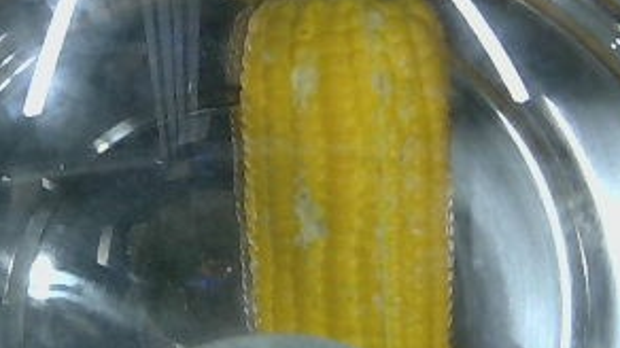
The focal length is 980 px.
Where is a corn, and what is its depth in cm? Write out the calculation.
Position in the image: (347, 172)
Endpoints: (239, 195), (452, 192)
Apparent span = √((452 − 239)² + (195 − 192)²) = 213 px
True span ≈ 5.3 cm
Distance = focal length × true span / apparent span = 980 × 5.3 / 213 = 24.4 cm
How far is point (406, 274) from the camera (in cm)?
23.2
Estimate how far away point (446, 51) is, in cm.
23.8
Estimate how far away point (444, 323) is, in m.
0.243
